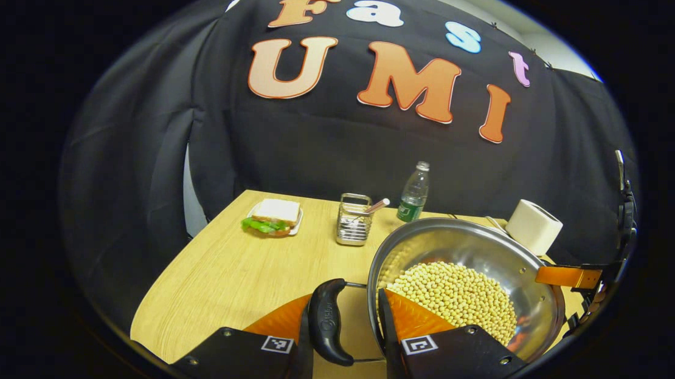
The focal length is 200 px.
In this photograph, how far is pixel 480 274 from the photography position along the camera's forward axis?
0.668ft

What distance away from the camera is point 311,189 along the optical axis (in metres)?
0.747

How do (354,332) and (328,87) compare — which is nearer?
(354,332)

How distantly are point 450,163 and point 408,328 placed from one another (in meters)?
0.761

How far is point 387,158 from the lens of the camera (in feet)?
2.255

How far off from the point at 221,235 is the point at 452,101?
2.895 feet

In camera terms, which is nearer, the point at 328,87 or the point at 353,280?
the point at 353,280

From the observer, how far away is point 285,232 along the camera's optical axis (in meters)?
0.410

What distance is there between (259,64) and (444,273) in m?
0.845

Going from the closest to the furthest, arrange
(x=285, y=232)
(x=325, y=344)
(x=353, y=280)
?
(x=325, y=344), (x=353, y=280), (x=285, y=232)

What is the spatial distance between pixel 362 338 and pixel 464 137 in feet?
2.606

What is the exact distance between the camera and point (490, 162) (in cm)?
65.7

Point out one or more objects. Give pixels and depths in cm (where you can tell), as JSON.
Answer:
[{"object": "pot", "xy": [465, 243], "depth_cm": 22.9}, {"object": "sandwich", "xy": [273, 216], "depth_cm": 41.8}, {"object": "wire holder", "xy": [354, 220]}]

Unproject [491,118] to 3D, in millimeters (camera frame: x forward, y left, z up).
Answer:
(577, -644, 356)

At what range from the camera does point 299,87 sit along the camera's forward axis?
0.584 meters

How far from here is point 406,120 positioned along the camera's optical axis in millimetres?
622

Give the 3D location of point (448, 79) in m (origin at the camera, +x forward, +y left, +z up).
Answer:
(0.535, -0.411, 0.484)

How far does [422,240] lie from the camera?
222 millimetres
